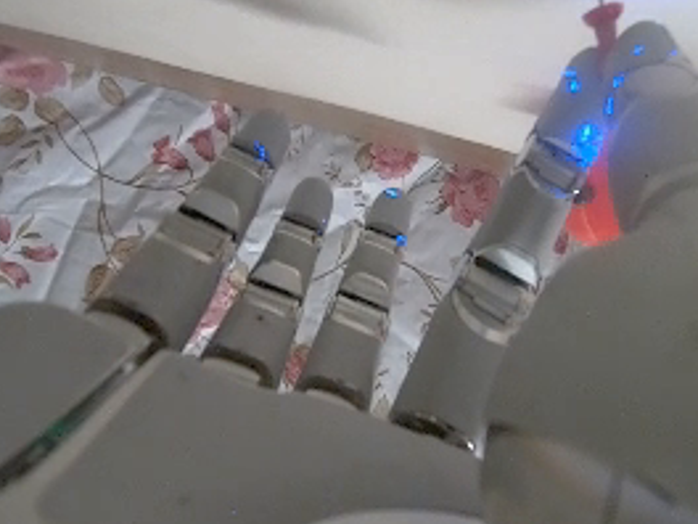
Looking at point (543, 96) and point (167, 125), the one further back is point (167, 125).
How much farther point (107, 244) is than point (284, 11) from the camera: 232 mm.
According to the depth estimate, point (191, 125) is 465 mm from the camera.
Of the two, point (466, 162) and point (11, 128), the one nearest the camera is point (11, 128).
